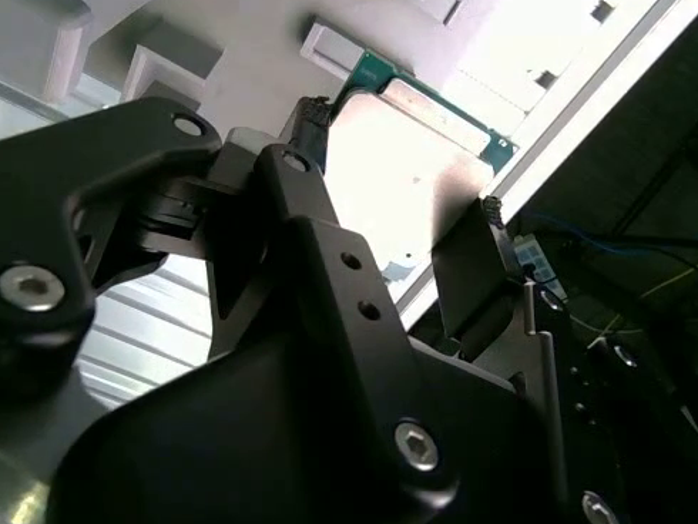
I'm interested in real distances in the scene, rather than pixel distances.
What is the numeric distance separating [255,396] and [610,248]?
1.33m

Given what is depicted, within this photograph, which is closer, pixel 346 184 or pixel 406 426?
pixel 406 426

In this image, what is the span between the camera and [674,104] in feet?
3.71

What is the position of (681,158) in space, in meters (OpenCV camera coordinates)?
(0.701, -0.217, 1.188)

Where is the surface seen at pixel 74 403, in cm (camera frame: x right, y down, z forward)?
(-3.2, 1.7, 6.5)

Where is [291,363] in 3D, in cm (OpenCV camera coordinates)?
(-0.8, 1.4, 7.9)

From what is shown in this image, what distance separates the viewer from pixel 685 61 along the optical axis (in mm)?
1080

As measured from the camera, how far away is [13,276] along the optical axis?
0.205ft

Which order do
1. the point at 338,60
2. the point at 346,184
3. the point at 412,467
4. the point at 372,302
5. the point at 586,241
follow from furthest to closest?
the point at 586,241 → the point at 338,60 → the point at 346,184 → the point at 372,302 → the point at 412,467

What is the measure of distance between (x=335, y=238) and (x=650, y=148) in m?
1.29

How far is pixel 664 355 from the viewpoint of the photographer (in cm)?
136.4

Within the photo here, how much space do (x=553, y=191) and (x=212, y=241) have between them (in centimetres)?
125.6

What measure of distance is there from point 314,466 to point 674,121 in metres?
1.31

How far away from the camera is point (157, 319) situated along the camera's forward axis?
42.3 cm

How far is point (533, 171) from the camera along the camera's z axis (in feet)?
1.10

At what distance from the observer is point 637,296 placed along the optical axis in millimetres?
1404

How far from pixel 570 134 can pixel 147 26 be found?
23.3cm

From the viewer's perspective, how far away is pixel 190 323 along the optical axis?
42.4 cm

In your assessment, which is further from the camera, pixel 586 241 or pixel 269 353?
pixel 586 241

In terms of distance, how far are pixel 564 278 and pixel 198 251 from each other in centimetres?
139.8

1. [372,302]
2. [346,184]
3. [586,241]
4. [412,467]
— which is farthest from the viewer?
[586,241]

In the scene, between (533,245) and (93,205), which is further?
(533,245)

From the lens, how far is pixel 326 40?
0.911 feet
